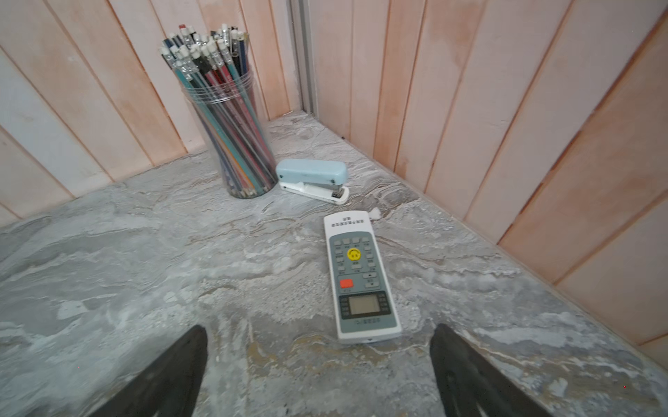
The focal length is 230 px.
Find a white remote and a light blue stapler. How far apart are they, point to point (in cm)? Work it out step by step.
White remote: pixel (360, 277), depth ≈ 23.1 cm
Light blue stapler: pixel (310, 178), depth ≈ 30.6 cm
Gap in the image plane ≈ 11.3 cm
Depth gap = 30.6 - 23.1 = 7.5 cm
Distance = sqrt(gap in the image plane^2 + depth gap^2) = sqrt(11.3^2 + 7.5^2) = 13.6 cm
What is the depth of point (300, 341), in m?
0.21
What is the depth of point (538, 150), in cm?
23.5
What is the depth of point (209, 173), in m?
0.40
